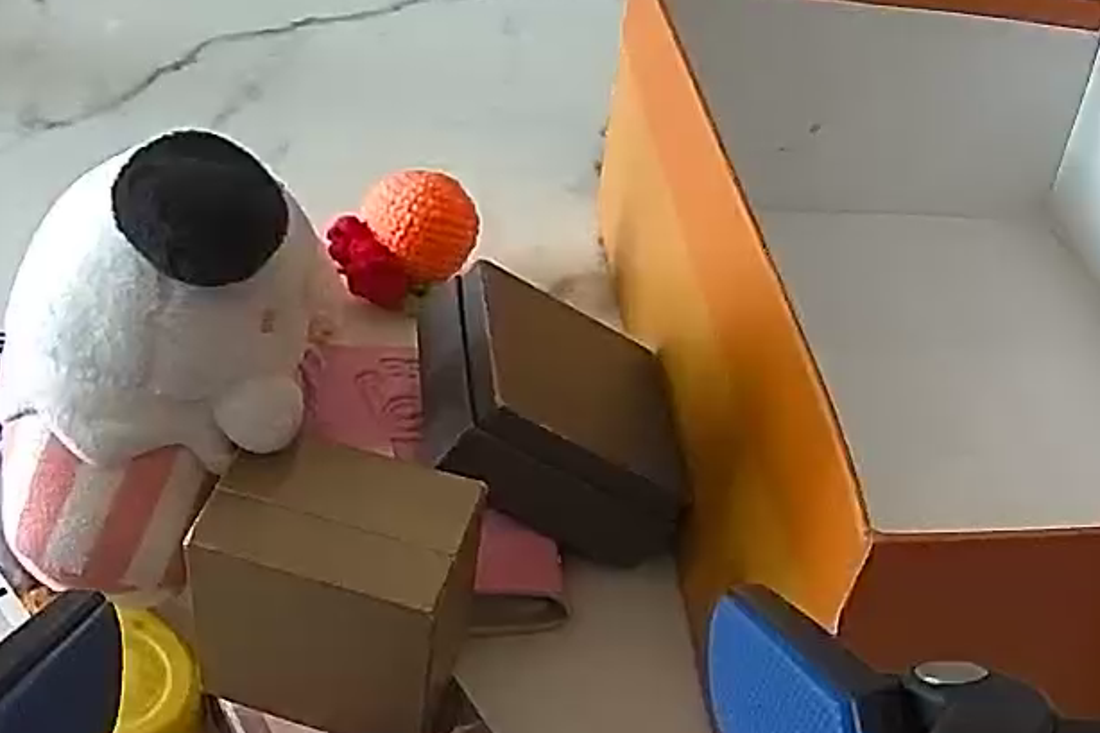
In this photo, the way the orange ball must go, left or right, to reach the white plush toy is left.
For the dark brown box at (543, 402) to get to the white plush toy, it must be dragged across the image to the left.
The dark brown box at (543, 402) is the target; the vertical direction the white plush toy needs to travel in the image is down.
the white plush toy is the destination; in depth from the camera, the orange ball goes closer
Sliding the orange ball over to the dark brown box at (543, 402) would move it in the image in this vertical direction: down.
